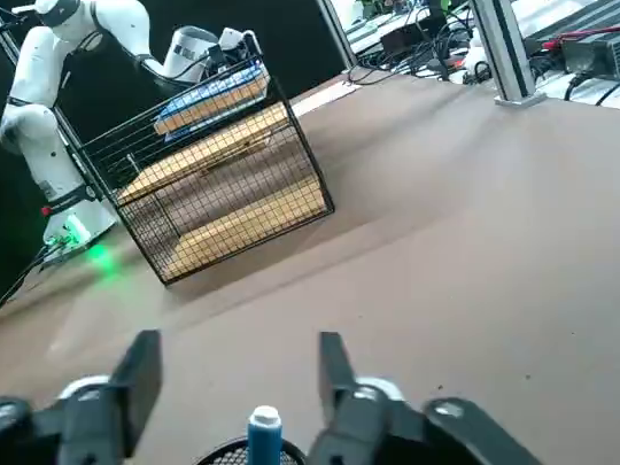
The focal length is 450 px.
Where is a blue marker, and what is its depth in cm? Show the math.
Position in the image: (264, 423)
Opposite edges: (247, 435), (281, 435)
Apparent span = 281 - 247 = 34 px
Physical span ~ 1.3 cm
Depth = focal length * physical span / apparent span = 450 * 1.3 / 34 = 17.2 cm
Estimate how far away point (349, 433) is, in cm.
8.6
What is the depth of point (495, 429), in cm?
9.1
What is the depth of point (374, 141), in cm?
86.0
